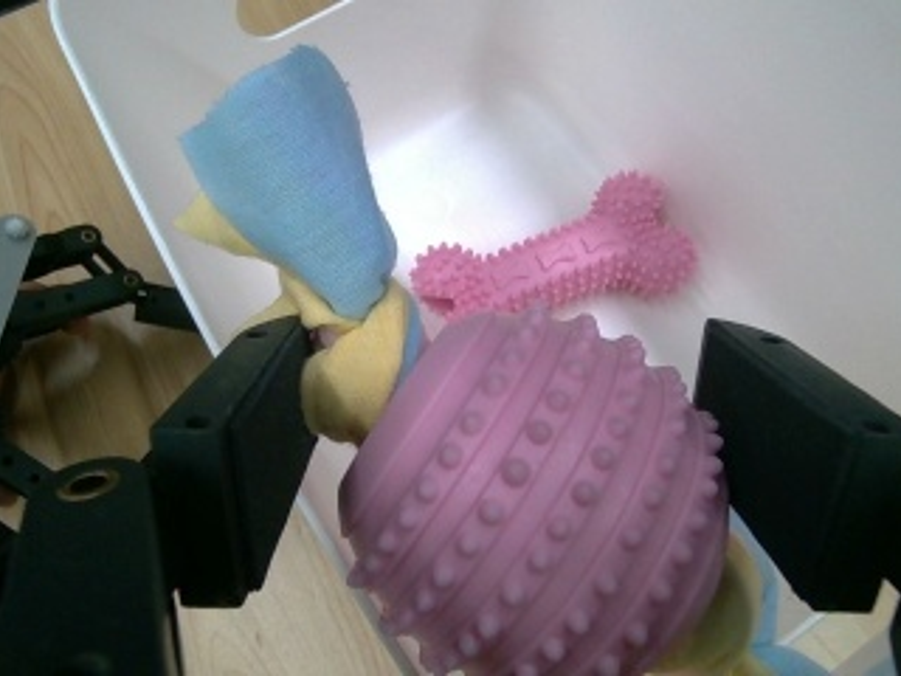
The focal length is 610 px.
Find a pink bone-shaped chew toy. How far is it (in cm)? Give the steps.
Position in the image: (612, 252)
Edge pixels: (439, 314), (661, 226)
Size in pixels = √((661 - 439)² + (314 - 226)²) = 239 px
Physical size ≈ 10.0 cm
Distance = focal length × physical size / size in pixels = 610 × 10.0 / 239 = 25.5 cm
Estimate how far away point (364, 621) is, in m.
0.24
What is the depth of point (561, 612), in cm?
6.7
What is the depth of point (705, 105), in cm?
22.0
